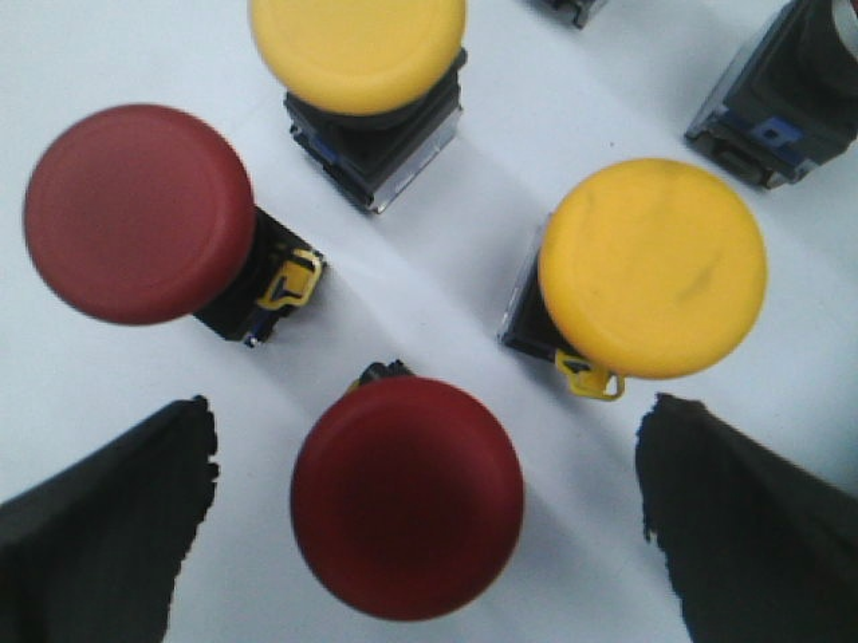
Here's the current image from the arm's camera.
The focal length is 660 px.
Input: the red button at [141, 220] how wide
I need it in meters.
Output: 0.038 meters.
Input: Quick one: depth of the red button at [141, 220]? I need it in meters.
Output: 0.111 meters.
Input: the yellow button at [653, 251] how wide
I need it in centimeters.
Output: 3.8 centimeters.
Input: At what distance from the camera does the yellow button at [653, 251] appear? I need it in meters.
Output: 0.111 meters.
